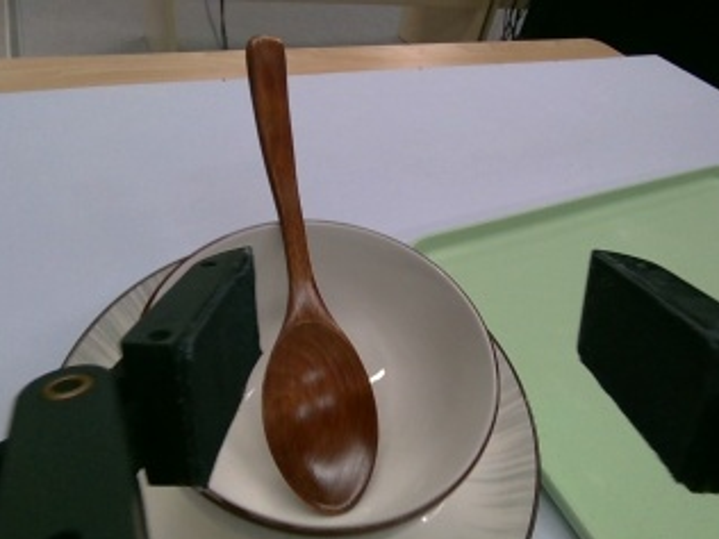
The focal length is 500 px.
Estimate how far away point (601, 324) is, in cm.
9.5
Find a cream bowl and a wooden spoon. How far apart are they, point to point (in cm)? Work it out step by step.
Cream bowl: pixel (424, 342), depth ~ 19.4 cm
Wooden spoon: pixel (308, 351), depth ~ 17.7 cm
Offset across the image ~ 4.3 cm
Depth offset = 19.4 - 17.7 = 1.7 cm
Distance = sqrt(offset across the image**2 + depth offset**2) = sqrt(4.3**2 + 1.7**2) = 4.6 cm
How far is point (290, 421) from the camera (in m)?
0.167
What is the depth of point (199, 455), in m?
0.073
